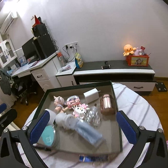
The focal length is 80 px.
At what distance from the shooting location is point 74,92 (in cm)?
32.3

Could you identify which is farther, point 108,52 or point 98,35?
point 108,52

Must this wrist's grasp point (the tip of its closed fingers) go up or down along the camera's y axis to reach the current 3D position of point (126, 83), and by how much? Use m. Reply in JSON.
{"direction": "up", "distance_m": 0.053}

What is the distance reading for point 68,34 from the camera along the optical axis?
3.573 ft

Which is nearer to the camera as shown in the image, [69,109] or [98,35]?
[69,109]

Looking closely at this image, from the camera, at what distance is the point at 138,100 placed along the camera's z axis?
0.238 m

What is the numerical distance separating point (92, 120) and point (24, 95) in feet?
6.448

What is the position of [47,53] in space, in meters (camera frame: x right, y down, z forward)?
(-0.560, -0.479, 1.081)

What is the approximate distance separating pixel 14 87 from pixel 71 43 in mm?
1438

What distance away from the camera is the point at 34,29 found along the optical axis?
81.4cm

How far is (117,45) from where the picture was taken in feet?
3.369

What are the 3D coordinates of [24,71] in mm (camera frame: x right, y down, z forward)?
(-1018, -227, 1077)

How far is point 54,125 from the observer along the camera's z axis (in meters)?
0.241

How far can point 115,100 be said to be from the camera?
21.6 cm

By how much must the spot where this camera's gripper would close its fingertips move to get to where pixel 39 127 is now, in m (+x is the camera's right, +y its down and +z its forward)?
(-0.050, 0.005, -0.055)

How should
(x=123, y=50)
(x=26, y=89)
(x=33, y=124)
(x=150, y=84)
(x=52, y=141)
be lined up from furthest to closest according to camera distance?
1. (x=26, y=89)
2. (x=123, y=50)
3. (x=150, y=84)
4. (x=52, y=141)
5. (x=33, y=124)

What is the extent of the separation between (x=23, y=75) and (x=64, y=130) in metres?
1.428

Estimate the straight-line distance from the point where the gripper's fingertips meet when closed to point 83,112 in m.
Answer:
0.118

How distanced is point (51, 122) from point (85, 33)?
120.7 cm

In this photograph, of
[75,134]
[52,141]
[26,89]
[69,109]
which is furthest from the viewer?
[26,89]

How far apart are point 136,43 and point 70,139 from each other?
1.351 m

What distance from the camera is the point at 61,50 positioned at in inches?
50.96

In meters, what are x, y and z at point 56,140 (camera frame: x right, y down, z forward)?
(-0.088, 0.179, 0.194)

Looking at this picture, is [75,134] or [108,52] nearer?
[75,134]

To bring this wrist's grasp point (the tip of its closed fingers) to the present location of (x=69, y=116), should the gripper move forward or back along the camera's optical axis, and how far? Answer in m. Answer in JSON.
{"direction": "forward", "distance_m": 0.084}

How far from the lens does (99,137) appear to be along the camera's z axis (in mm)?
138

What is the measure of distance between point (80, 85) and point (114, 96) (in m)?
0.130
